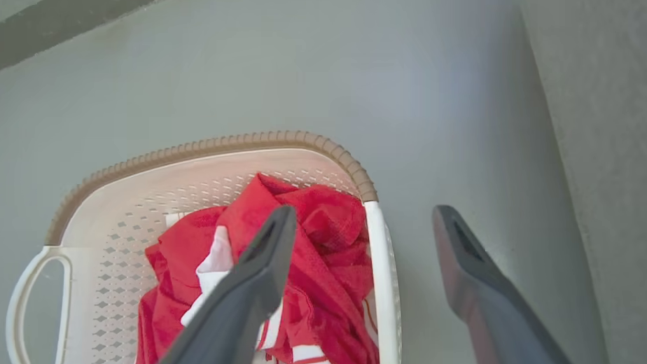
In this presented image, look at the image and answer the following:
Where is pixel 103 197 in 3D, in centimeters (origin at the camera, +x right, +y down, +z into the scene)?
(-18.1, 1.3, 29.4)

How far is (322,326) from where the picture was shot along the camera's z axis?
9.53 inches

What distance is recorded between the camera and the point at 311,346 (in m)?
0.235

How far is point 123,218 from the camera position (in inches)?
12.52

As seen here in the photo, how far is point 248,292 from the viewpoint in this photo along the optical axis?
3.20 inches

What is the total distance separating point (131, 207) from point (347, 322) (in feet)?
0.702

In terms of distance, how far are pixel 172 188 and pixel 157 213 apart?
0.046m

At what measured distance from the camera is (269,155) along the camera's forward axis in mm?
249

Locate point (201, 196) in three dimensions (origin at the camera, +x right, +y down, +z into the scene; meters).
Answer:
(-0.107, 0.013, 0.310)

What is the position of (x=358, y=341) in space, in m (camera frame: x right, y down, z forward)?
(0.028, 0.124, 0.260)

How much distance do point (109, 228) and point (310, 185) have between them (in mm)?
188

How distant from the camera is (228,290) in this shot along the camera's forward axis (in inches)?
3.18

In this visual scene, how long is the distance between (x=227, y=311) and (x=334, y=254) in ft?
0.724

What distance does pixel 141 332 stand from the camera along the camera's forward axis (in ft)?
1.051

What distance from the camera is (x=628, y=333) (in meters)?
0.178

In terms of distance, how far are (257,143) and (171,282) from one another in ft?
0.560

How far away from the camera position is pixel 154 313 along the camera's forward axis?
0.323m
